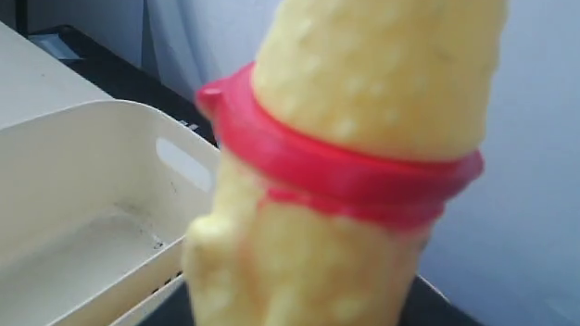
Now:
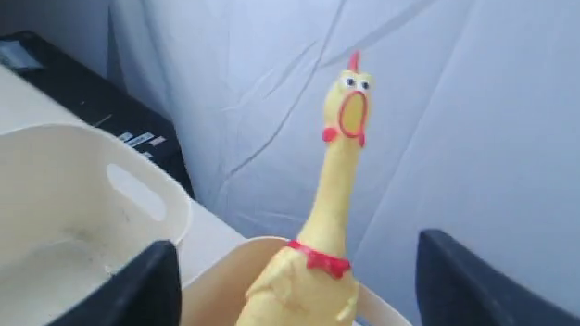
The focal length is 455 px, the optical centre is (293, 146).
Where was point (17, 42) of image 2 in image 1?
[56, 35]
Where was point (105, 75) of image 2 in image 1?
[139, 66]
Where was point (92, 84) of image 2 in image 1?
[128, 75]
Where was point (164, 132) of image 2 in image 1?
[197, 120]
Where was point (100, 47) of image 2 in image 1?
[135, 39]
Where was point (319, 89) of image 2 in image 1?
hidden
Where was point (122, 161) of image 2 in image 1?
[171, 135]
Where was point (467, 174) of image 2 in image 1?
[498, 150]
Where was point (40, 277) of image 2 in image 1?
[94, 245]
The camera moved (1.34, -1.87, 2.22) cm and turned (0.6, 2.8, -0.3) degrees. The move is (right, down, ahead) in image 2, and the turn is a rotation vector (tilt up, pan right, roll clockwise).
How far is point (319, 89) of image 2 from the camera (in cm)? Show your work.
Same point in image 1: hidden, so can't triangulate
Depth by eye ≈ 56.0 cm
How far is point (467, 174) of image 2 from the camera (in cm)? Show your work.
Same point in image 1: (498, 150)
Lens distortion: small
With the camera's turn undone = (498, 150) rotated by (-0.6, -2.8, 0.3) degrees = (472, 156)
Disparity in y = 156 − 174 = -18 px
Pixels from centre = 156 − 146 = 10 px
Depth = (focal length × move down − pixels from centre × move ahead) ÷ disparity = (455 × (-1.87) − 10 × 2.22) ÷ (-18) = (-850.85 − 22.2) ÷ (-18) = -873.05 ÷ (-18) = 48.5 cm
